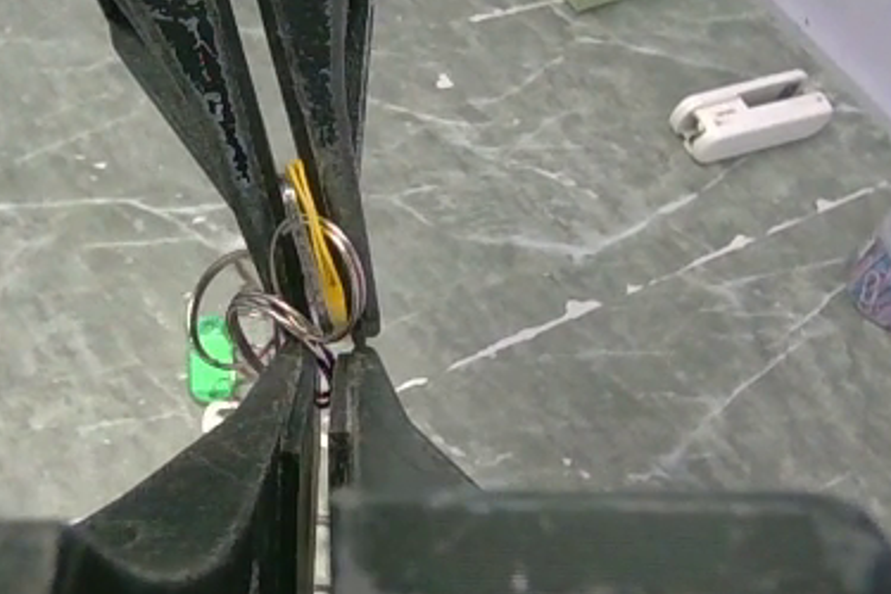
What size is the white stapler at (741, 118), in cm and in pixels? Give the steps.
True span ≈ 10.1 cm
Edges: (680, 135), (825, 95)
Apparent span = √((825 − 680)² + (135 − 95)²) = 150 px
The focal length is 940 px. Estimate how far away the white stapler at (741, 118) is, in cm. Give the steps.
Depth = focal length × true span ÷ apparent span = 940 × 10.1 ÷ 150 = 63.3 cm
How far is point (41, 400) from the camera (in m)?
0.446
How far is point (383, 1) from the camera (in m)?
0.641
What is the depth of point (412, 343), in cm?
49.1
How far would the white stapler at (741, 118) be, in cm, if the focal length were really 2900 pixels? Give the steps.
Depth = focal length × true span ÷ apparent span = 2900 × 10.1 ÷ 150 = 195.3 cm
